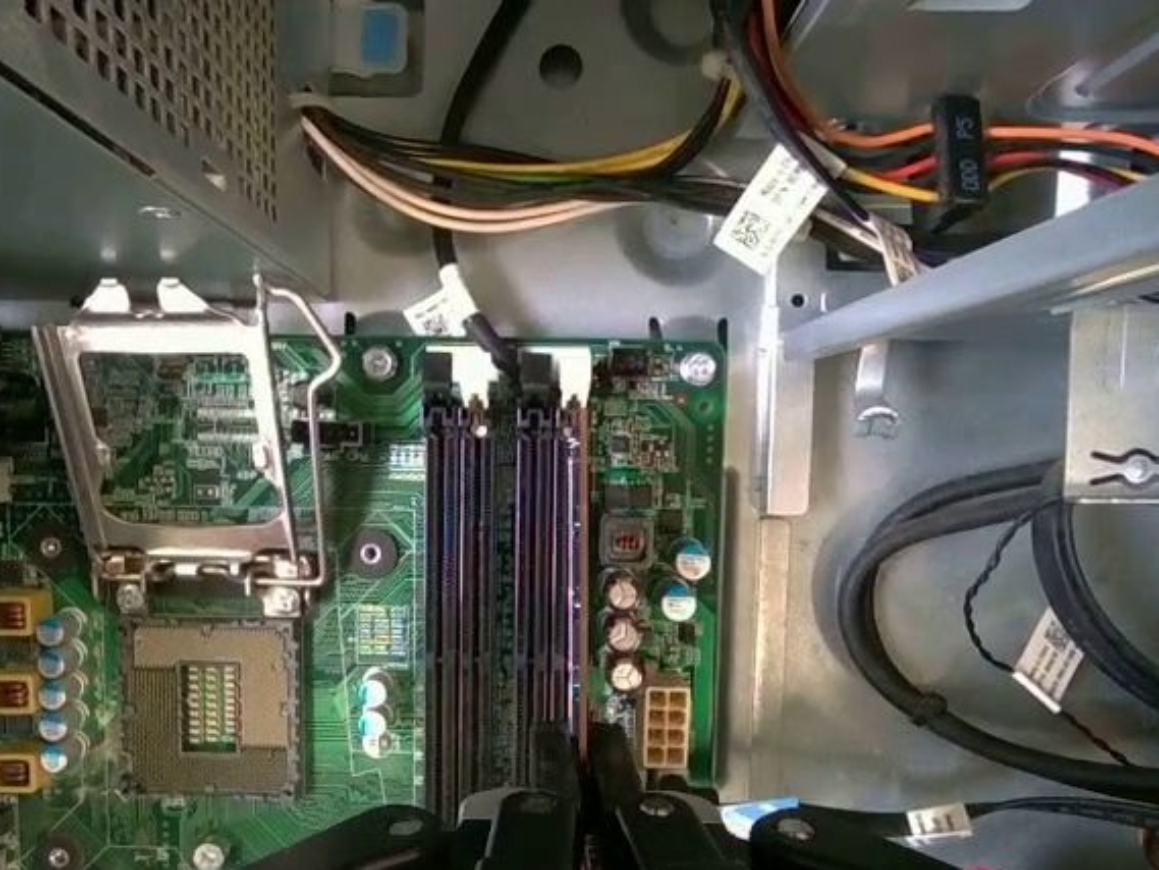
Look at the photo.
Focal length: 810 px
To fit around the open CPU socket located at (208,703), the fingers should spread 4.0 cm.
